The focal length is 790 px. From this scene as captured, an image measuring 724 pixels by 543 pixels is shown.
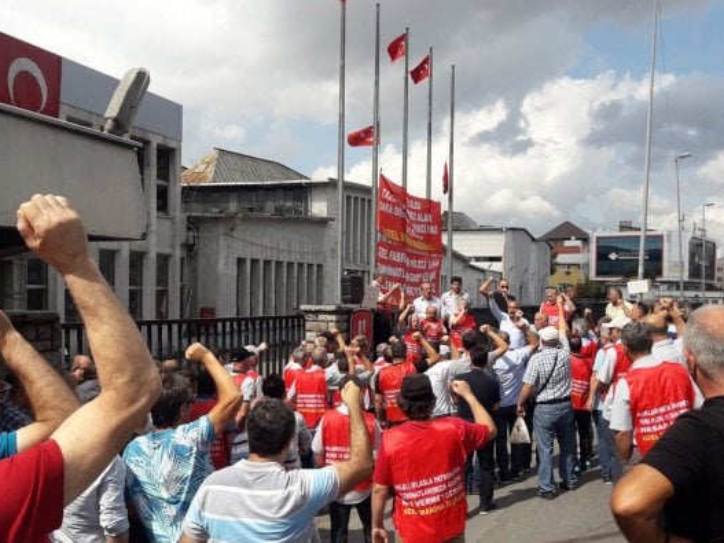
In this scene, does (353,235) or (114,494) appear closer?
(114,494)

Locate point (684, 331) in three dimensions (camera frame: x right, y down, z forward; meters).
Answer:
(1.16, 0.22, 2.86)

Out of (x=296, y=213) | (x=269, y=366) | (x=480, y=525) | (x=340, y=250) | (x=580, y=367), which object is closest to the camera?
(x=480, y=525)

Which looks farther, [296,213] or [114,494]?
[296,213]

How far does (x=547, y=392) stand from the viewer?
28.3 ft

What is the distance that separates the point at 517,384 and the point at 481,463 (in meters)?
1.42

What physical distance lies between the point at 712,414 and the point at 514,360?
259 inches

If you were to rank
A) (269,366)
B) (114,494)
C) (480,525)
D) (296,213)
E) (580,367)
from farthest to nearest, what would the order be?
1. (296,213)
2. (269,366)
3. (580,367)
4. (480,525)
5. (114,494)

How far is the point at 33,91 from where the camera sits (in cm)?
558

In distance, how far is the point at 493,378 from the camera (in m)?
8.23

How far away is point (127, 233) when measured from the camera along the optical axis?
18.3 feet

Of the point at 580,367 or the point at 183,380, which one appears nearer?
the point at 183,380

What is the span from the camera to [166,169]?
64.2ft

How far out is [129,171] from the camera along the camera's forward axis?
5.63 metres

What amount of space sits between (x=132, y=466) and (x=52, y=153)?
2159 millimetres

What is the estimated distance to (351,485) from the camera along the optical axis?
11.2 feet

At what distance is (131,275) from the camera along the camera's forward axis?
18.7 metres

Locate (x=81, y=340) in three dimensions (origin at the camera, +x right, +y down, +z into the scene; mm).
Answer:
(-3009, 737, 8402)

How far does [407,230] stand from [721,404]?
13.5m

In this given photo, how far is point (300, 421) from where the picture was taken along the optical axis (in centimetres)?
643

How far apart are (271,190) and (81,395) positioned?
24.9 metres

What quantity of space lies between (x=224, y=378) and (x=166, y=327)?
6008 millimetres

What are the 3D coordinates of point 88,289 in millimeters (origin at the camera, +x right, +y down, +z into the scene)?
(-666, 43, 1906)
